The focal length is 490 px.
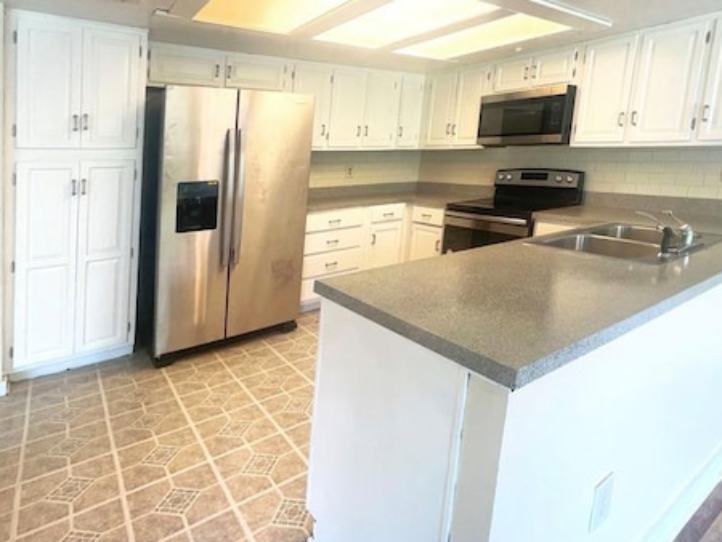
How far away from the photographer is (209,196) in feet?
9.93

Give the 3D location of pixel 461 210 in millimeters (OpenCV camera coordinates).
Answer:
(767, -454, 3661)

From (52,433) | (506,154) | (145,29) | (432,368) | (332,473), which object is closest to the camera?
(432,368)

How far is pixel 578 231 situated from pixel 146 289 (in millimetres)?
2758

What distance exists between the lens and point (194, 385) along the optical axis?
112 inches

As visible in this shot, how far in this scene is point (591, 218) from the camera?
2.81 m

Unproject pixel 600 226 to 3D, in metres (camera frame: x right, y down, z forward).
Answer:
(1.21, -0.22, 2.36)

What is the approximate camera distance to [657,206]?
3.01 m

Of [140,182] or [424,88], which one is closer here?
[140,182]

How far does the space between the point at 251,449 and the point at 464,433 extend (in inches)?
58.5

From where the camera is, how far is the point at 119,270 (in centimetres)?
310

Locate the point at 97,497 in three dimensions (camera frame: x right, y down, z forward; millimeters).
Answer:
(-953, 832, 1946)

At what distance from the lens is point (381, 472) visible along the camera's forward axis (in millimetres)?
1269

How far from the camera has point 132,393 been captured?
2.76m

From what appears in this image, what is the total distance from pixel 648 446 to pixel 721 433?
847 mm

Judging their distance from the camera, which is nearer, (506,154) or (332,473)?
(332,473)

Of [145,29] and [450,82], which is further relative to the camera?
[450,82]

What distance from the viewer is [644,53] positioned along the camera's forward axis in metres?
2.73

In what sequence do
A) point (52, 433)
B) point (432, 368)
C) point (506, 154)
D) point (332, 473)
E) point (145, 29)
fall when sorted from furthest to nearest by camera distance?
point (506, 154)
point (145, 29)
point (52, 433)
point (332, 473)
point (432, 368)

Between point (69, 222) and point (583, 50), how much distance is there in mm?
3235

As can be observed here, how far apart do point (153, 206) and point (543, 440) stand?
2.91 meters

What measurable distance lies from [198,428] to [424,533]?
5.15ft

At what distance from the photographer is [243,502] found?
190cm
